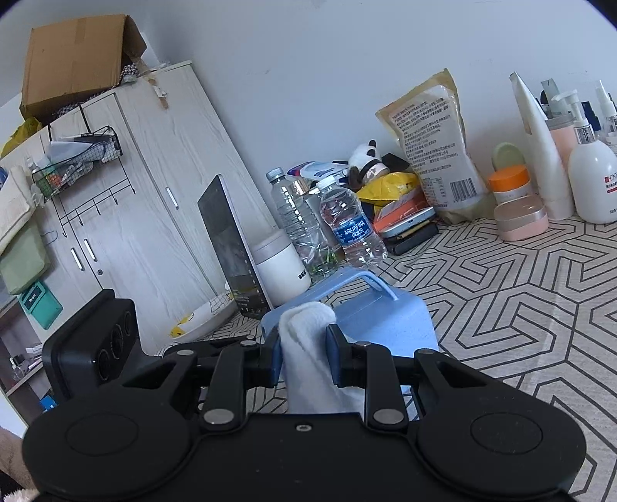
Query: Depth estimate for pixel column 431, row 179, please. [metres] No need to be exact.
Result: approximately 0.41 m
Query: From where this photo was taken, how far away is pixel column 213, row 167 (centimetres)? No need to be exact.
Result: approximately 109 cm
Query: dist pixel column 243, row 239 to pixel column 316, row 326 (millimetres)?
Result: approximately 327 mm
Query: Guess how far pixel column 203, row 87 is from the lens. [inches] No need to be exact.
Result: approximately 41 in
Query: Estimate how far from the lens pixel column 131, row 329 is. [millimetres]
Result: approximately 169 mm
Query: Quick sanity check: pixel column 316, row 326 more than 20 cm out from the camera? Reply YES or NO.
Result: NO
